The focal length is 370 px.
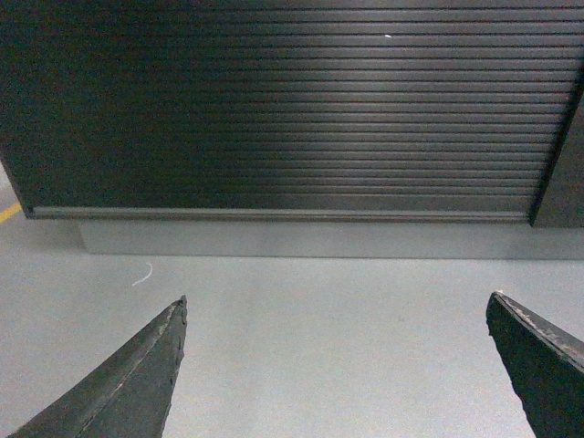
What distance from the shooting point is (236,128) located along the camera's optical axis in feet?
2.80

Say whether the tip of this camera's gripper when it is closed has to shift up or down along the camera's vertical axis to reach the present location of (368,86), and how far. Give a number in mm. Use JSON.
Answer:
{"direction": "up", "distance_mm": 327}

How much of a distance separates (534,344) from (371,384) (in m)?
0.72

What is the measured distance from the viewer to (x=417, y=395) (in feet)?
2.33

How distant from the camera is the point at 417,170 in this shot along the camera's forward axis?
0.89 m

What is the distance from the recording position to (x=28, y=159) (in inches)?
36.33

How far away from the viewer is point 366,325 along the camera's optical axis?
0.87m

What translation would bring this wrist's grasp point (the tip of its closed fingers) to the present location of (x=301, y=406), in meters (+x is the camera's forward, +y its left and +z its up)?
(0.592, 0.004, -0.322)

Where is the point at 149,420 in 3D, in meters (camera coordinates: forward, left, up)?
(0.082, 0.034, -0.044)

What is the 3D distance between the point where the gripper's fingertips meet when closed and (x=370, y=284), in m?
0.93

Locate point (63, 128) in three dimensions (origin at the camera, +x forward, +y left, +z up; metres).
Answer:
(0.874, 0.565, 0.235)

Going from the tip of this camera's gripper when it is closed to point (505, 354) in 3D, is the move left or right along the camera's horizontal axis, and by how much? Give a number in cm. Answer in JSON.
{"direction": "right", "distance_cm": 4.3}

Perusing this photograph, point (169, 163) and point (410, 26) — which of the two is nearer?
point (410, 26)

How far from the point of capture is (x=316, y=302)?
3.076 feet

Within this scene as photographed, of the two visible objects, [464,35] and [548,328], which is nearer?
[548,328]

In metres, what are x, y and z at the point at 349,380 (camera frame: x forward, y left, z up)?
(0.740, -0.104, -0.315)

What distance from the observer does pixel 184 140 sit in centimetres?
87.4

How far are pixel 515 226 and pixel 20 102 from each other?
4.213 ft

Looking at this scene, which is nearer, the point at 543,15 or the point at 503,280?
the point at 543,15

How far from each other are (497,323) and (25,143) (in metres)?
1.11

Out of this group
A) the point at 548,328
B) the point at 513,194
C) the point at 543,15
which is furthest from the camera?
the point at 513,194

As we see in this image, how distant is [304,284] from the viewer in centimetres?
100.1

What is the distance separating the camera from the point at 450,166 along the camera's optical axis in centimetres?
87.8

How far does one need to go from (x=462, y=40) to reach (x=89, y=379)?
871 millimetres

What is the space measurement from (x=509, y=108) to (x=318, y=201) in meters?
0.48

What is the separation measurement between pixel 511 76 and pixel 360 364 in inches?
27.22

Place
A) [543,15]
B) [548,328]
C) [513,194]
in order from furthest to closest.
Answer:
[513,194]
[543,15]
[548,328]
